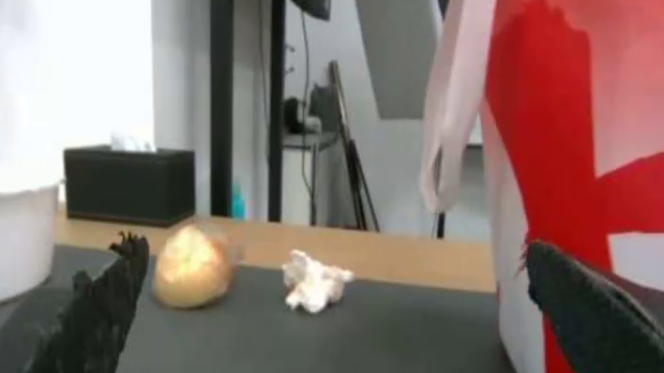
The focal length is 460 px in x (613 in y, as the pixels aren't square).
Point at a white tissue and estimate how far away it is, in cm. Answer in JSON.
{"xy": [315, 283], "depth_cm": 50.4}
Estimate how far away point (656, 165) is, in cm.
17.2
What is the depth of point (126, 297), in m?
0.115
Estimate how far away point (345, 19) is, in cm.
293.5
